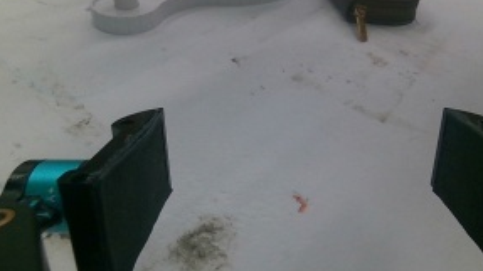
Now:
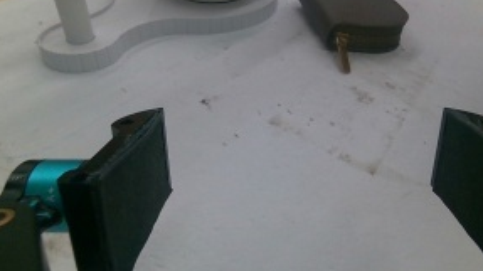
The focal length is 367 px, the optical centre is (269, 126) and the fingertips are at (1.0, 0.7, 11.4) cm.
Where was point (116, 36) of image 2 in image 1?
[157, 4]
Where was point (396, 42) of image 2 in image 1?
[411, 16]
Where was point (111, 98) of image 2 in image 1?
[154, 55]
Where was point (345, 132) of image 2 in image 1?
[360, 88]
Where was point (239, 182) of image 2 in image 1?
[265, 123]
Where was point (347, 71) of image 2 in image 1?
[364, 40]
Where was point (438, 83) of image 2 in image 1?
[449, 52]
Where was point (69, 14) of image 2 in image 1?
out of view
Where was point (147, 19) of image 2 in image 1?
out of view
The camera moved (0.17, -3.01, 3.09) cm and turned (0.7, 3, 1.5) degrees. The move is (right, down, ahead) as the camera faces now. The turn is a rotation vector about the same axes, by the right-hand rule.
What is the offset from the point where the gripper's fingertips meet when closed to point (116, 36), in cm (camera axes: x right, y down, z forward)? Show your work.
Same point in image 1: (157, 4)
Lens distortion: small
Corrected for the turn = (157, 4) rotated by (-0.7, -3, -1.5) degrees = (133, 10)
Disparity in y = 10 − 36 = -26 px
Pixels from centre = 10 − 126 = -116 px
Depth = (focal length × move down − pixels from centre × move ahead) / disparity = (367 × (-3.01) − (-116) × 3.09) / (-26) = (-1104.67 − (-358.44)) / (-26) = -746.23 / (-26) = 28.7 cm
Right of the camera = (x − centre x) × depth / focal length = (116 − 269) × 28.7 / 367 = -12.0 cm
Down from the camera = (y − centre y) × depth / focal length = (36 − 126) × 28.7 / 367 = -7.0 cm
From the fingertips = (right, down, depth) − fingertips = (-12.0, -7.0, 28.7) − (1.0, 0.7, 11.4) = (-13.0, -7.7, 17.3) cm
Would closing now pinch that exact spot? no
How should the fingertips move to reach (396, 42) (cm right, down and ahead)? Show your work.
Same point in image 1: (411, 16)
Lens distortion: small
Corrected for the turn = (411, 16) rotated by (-0.7, -3, -1.5) degrees = (386, 19)
Disparity in y = 19 − 42 = -23 px
Pixels from centre = 19 − 126 = -107 px
Depth = (focal length × move down − pixels from centre × move ahead) / disparity = (367 × (-3.01) − (-107) × 3.09) / (-23) = (-1104.67 − (-330.63)) / (-23) = -774.04 / (-23) = 33.7 cm
Right of the camera = (x − centre x) × depth / focal length = (396 − 269) × 33.7 / 367 = 11.7 cm
Down from the camera = (y − centre y) × depth / focal length = (42 − 126) × 33.7 / 367 = -7.7 cm
From the fingertips = (right, down, depth) − fingertips = (11.7, -7.7, 33.7) − (1.0, 0.7, 11.4) = (10.7, -8.4, 22.3) cm
Would closing now pinch that exact spot? no
